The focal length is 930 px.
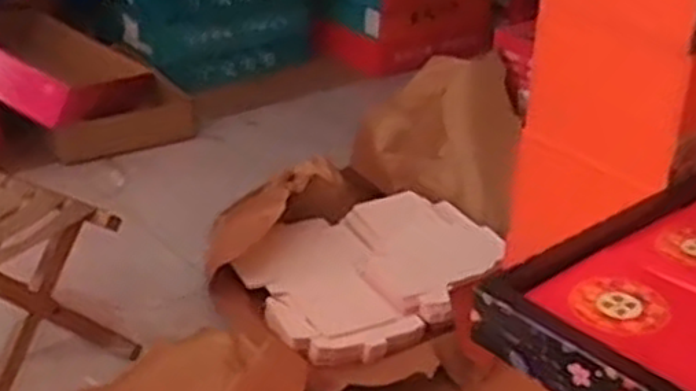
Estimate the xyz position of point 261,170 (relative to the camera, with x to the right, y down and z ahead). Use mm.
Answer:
(-208, -59, 2237)

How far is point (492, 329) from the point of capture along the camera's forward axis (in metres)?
0.755

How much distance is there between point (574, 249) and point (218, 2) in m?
1.812

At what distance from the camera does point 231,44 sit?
8.508 ft

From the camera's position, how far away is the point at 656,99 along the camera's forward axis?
3.685 feet

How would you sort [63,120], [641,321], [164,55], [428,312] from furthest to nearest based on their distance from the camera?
[164,55] → [63,120] → [428,312] → [641,321]

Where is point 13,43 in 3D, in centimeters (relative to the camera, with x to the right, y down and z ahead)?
(-89.0, -40.4, 249.2)

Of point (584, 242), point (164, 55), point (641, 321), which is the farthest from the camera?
point (164, 55)

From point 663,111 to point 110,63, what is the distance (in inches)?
69.60

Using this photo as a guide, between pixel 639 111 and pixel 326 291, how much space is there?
630mm

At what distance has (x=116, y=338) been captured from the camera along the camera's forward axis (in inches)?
59.23

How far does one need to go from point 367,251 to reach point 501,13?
54.46 inches

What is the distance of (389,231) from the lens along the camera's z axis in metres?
1.729

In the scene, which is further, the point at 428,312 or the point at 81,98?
the point at 81,98

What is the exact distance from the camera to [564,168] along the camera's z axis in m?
1.294

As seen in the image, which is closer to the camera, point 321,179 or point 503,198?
point 503,198

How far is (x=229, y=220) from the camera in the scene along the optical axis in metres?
1.646

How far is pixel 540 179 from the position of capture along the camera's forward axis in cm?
133.5

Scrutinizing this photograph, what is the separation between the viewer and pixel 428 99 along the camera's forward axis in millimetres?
1851

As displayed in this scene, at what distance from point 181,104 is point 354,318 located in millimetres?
905

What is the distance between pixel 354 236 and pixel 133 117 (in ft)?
2.269

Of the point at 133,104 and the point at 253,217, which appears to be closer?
the point at 253,217

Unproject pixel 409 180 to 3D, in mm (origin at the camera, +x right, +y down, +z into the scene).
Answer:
(126, -30, 1896)
